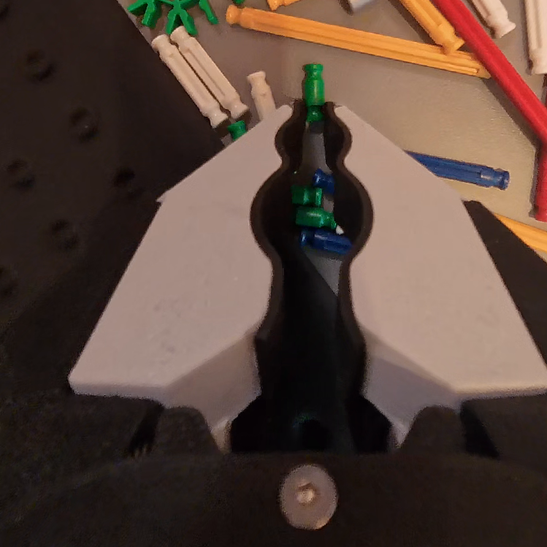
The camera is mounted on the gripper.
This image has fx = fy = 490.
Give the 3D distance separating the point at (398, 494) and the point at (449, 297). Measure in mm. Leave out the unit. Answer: 31
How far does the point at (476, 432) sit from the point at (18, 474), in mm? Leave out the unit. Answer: 53
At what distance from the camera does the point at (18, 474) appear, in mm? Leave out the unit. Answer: 64
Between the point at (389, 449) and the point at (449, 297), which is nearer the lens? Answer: point at (449, 297)
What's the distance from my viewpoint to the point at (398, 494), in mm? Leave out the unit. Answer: 56
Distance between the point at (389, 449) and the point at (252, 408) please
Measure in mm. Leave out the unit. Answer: 40
